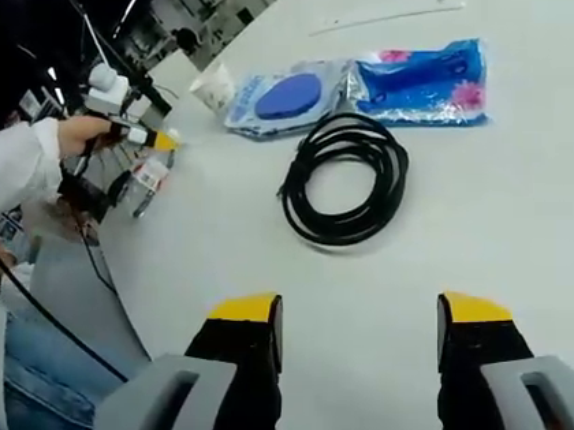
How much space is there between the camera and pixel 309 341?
7.59 inches

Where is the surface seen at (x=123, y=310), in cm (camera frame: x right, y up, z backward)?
(-26.3, -15.7, -38.6)

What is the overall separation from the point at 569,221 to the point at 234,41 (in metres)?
0.952

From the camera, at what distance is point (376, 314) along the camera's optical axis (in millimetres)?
173

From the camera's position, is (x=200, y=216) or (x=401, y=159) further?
(x=200, y=216)

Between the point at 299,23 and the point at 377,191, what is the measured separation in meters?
0.523

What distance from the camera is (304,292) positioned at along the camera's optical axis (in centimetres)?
21.5

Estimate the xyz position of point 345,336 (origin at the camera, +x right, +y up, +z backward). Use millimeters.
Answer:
(35, -83, -179)

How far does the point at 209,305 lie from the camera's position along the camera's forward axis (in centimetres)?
27.2

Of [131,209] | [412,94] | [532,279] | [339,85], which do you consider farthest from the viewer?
[131,209]

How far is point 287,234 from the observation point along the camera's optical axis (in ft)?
0.831

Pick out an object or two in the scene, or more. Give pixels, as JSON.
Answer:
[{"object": "coiled cable", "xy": [343, 176]}]

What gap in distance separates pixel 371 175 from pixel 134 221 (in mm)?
464

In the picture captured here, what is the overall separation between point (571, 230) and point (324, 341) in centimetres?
17.7

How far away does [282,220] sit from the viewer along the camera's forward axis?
0.266m

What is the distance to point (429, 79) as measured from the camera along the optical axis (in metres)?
0.214

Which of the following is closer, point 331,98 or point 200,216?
point 331,98

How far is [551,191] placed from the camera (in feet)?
0.416
